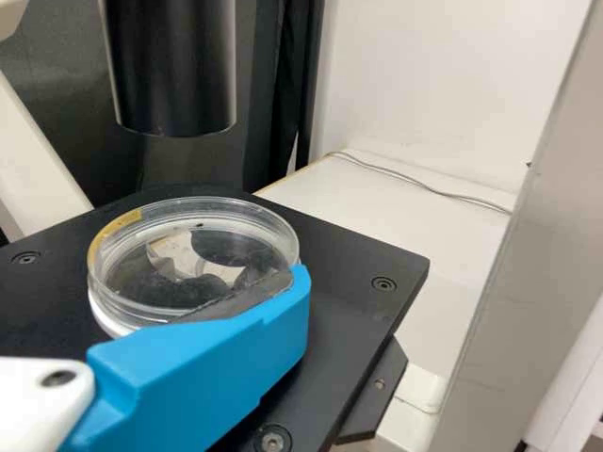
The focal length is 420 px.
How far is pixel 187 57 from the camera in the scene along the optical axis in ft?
0.456

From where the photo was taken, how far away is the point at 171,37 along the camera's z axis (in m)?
0.135

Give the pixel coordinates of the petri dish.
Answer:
(193, 255)

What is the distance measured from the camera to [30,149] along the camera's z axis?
0.820 ft

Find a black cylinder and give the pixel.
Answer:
[174,71]

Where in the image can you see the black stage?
[353,268]
